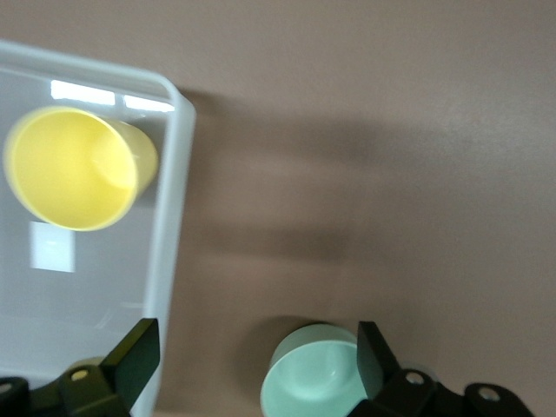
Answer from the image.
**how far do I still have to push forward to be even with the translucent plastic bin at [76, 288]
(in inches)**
Roughly 6.1 inches.

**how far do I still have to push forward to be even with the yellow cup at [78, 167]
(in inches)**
Roughly 3.9 inches.

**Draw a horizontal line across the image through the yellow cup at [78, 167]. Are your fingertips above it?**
No.

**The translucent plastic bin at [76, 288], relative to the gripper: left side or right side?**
From what I can see, left.

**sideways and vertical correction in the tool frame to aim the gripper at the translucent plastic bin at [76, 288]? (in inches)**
It's 7.3 inches left and 1.0 inches down.

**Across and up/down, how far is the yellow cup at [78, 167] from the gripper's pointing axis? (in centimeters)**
It's 14.4 centimeters left and 8.8 centimeters up in the gripper's frame.

